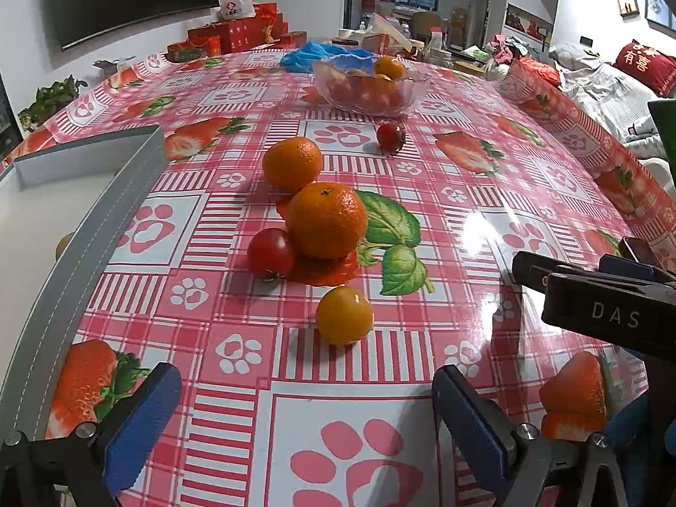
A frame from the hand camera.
Operator: Hey, how wide's the yellow-orange tomato at pixel column 345, row 312? Tell me briefly.
Robot: Probably around 2.2 cm.
Operator: I need the width of the red cherry tomato at pixel column 271, row 253. Tell me briefly.
Robot: I'd estimate 2.1 cm.
